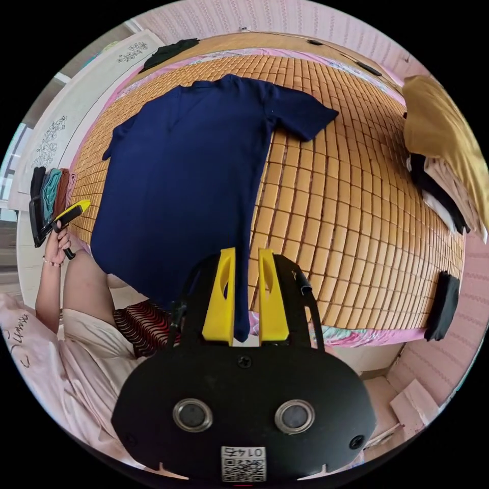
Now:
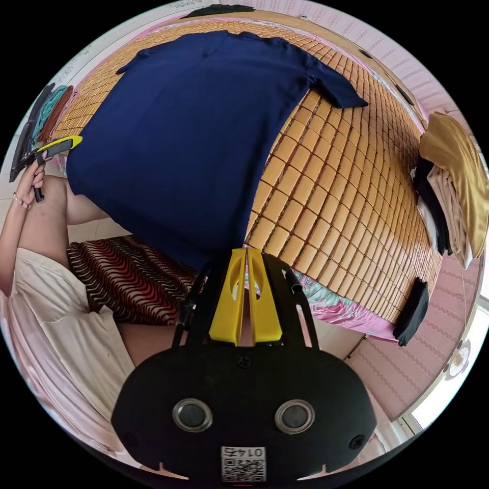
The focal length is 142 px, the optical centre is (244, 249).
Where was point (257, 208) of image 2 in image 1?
[254, 283]
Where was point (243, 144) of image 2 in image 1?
[227, 232]
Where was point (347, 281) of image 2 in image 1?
[354, 315]
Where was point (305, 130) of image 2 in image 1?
[279, 191]
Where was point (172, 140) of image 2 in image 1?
[173, 240]
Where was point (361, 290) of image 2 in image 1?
[374, 316]
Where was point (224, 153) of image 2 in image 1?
[215, 244]
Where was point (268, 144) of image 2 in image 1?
[248, 224]
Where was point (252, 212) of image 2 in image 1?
[250, 287]
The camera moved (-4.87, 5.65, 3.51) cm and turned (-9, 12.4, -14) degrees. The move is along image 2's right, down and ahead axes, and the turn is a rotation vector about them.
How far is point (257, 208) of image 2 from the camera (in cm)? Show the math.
Match in image 1: (254, 283)
Lens distortion: small
Corrected for the turn = (254, 283) rotated by (9, -12.4, 14) degrees = (218, 258)
Disparity in y = 258 - 208 = 50 px
Pixels from centre = 258 - 249 = 9 px
Depth = (focal length * move down - pixels from centre * move ahead) / disparity = (142 * 5.65 - 9 * 3.51) / 50 = (802.3 - 31.59) / 50 = 770.71 / 50 = 15.4 cm
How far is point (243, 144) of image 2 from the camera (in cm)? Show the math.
Match in image 1: (227, 232)
Lens distortion: too large to triangulate
Depth by eye: about 13.3 cm
